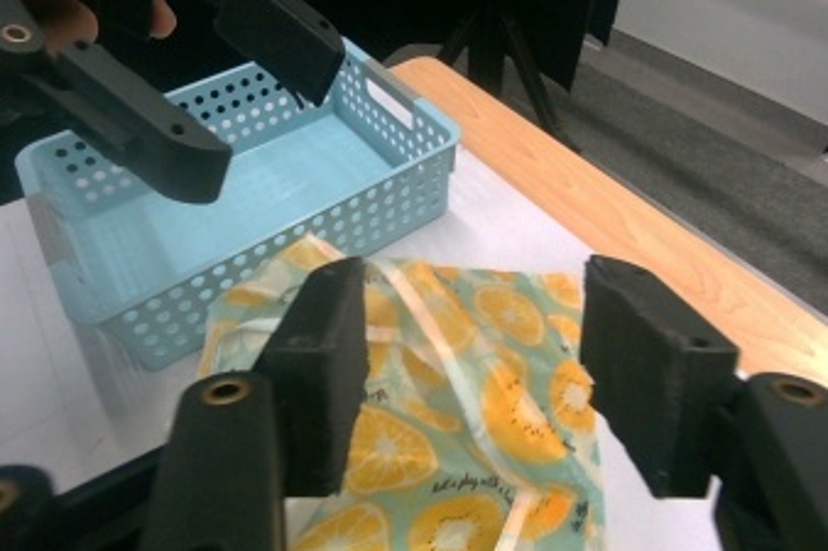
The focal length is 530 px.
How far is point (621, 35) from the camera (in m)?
1.761
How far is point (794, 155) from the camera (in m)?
1.443
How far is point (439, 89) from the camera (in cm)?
62.7
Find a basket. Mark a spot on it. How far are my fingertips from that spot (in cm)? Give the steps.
Where the fingertips would meet: at (470, 299), depth ~ 11.2 cm
Basket: at (339, 170), depth ~ 50.8 cm
Ahead = object depth - fingertip depth = 50.8 - 11.2 = 39.6 cm
Right of the fingertips ~ -9.3 cm
Down from the fingertips ~ -10.0 cm
Distance = sqrt(ahead**2 + right**2 + down**2) = sqrt(39.6**2 + (-9.3)**2 + (-10.0)**2) = 41.9 cm
